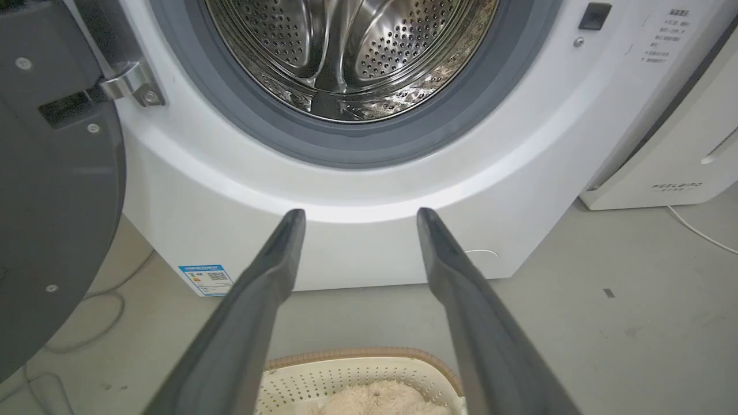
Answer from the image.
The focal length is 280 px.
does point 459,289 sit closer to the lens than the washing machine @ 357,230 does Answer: Yes
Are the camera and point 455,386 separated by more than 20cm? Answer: Yes
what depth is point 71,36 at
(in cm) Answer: It's roughly 18.7cm from the lens.
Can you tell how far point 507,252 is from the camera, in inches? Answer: It's 19.4in away.
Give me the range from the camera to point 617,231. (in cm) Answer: I'd estimate 69.4cm.
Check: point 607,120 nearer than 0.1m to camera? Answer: No
